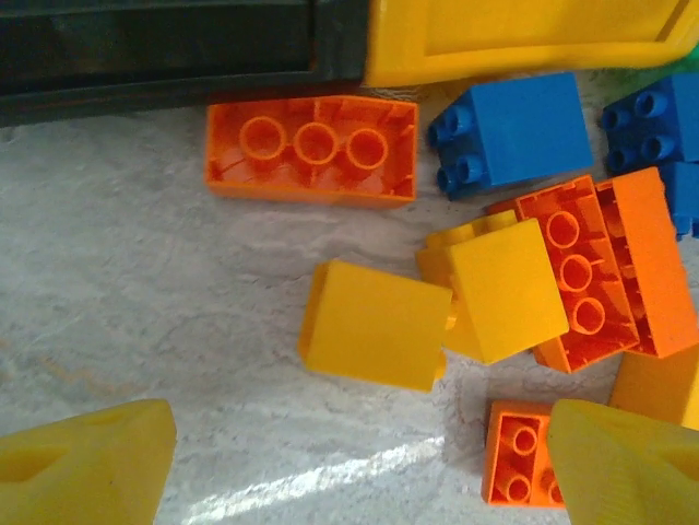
Prompt: Which is more close to camera, the yellow brick near (374, 324) or the surface at (411, 503)? Tell me briefly.
Response: That's the yellow brick near (374, 324).

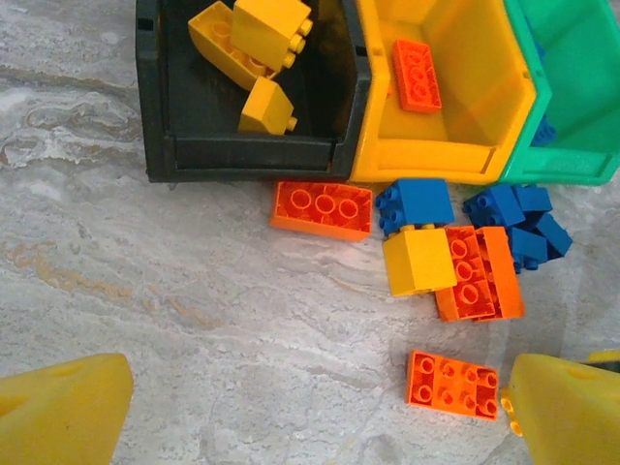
Prompt: Which is more close to camera, the surface at (39, 180) or the surface at (486, 317)? Tell me briefly.
Response: That's the surface at (39, 180).

